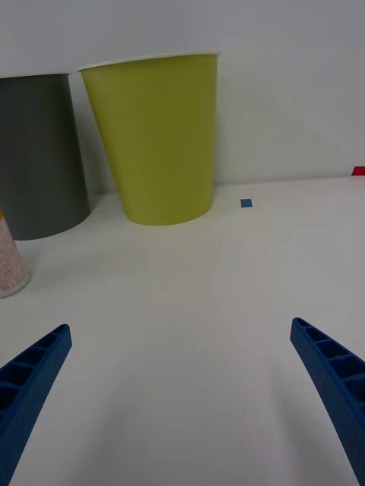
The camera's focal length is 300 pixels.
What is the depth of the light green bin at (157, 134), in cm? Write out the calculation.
Real size: about 22.6 cm
Edges: (148, 59), (166, 224)
Size in the image = sqrt((166 - 148)^2 + (224 - 59)^2) = 166 px
Distance = focal length * real size / size in the image = 300 * 22.6 / 166 = 40.8 cm
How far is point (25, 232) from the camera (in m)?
0.471
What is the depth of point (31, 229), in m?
0.469
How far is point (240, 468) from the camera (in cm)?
17.7
